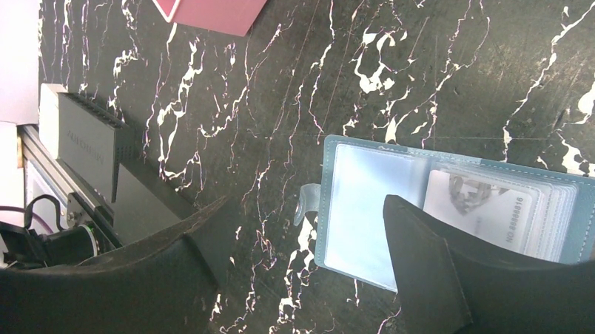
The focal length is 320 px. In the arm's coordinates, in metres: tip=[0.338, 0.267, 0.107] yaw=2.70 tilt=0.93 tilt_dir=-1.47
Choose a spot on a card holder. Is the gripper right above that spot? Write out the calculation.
Card holder: at (371, 169)
Where the gripper would land: (376, 176)
Gap right in the image ≈ -0.003 m
Gap up in the image ≈ 0.005 m
Image right, in the arm's axes = (cos(yaw), sin(yaw)) = (cos(2.70), sin(2.70)) = (-0.904, 0.427)
Image up, in the arm's axes = (-sin(yaw), cos(yaw)) = (-0.427, -0.904)
Move = gap right × image right + gap up × image up = -0.003 × (-0.904, 0.427) + 0.005 × (-0.427, -0.904) = (0.001, -0.006) m
Goal = tip + move = (0.338, 0.267) + (0.001, -0.006) = (0.339, 0.261) m
Distance to move = √(0.001² + (-0.006)²) = 0.006 m
Lined up (within 0.02 m)? 0.006 < 0.02, so yes
